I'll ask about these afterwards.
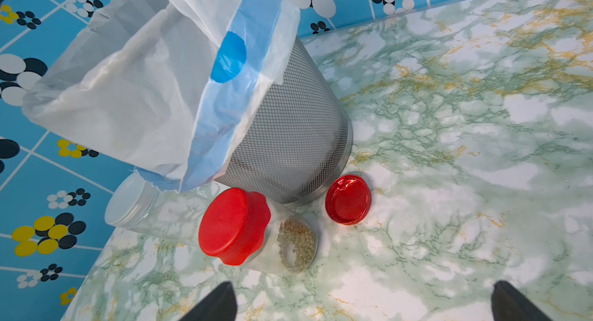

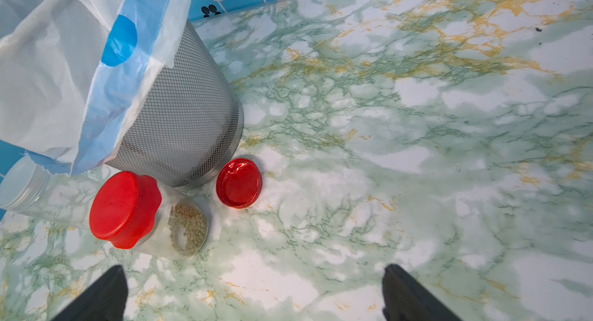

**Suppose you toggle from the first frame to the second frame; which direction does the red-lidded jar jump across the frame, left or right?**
Left.

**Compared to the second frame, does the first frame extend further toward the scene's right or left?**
Left.

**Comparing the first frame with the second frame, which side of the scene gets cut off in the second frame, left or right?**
Left.

